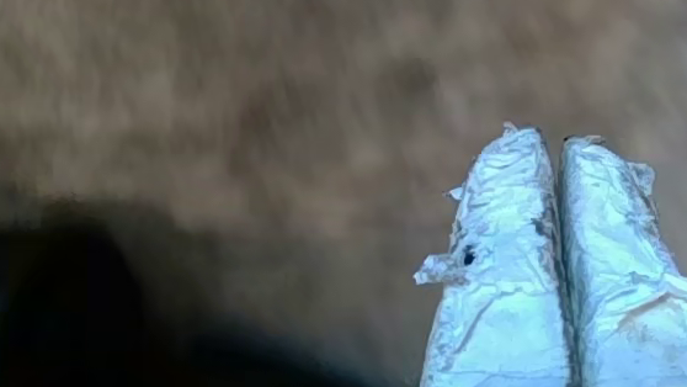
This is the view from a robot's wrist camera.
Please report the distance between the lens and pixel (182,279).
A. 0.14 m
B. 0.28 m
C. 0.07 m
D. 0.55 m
D
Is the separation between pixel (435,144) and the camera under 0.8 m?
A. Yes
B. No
A
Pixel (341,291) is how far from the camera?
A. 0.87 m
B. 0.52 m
B
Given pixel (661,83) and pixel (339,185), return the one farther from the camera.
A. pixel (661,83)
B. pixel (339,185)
B
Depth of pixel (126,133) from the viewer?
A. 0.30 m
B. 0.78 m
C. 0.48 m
C
